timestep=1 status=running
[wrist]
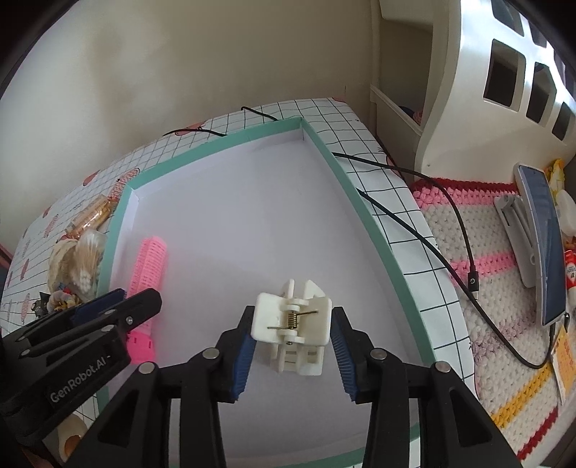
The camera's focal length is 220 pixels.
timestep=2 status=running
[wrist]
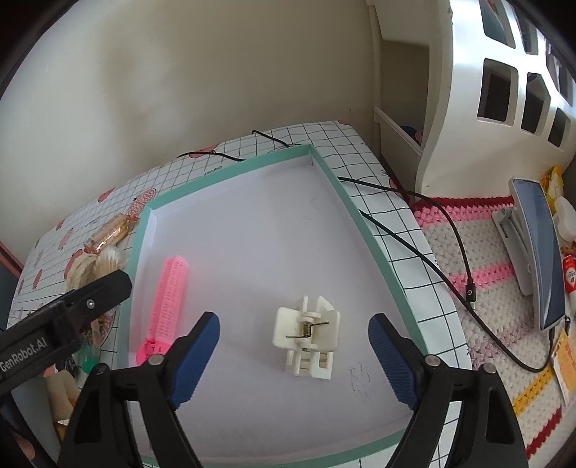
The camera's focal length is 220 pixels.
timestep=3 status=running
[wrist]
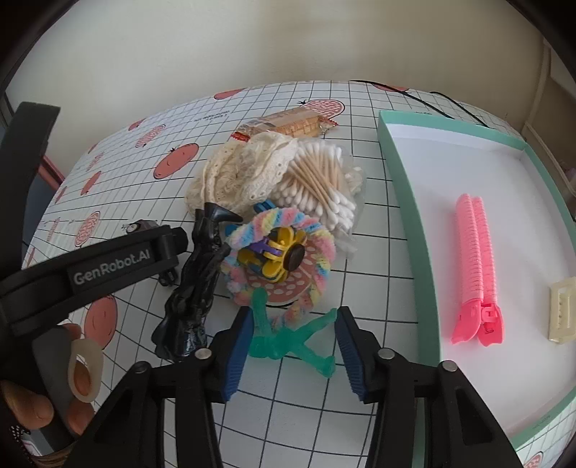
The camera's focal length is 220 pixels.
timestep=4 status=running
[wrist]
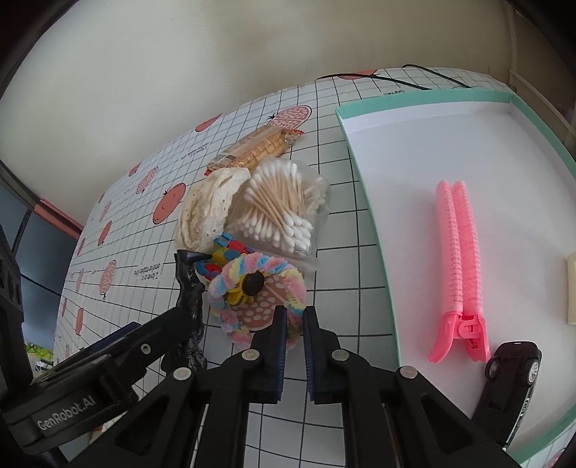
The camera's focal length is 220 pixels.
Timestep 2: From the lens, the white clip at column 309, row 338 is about 0.110 metres away.
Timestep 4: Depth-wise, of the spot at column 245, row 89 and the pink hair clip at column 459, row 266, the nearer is the pink hair clip at column 459, row 266.
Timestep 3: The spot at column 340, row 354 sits 0.116 metres from the camera.
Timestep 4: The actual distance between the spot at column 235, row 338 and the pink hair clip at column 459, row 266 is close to 0.140 metres.
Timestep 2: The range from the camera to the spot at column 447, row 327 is 0.134 metres.
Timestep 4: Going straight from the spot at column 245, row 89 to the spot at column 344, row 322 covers 0.466 metres.
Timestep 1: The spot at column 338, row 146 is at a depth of 0.228 metres.
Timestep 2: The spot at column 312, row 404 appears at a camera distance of 0.123 metres.
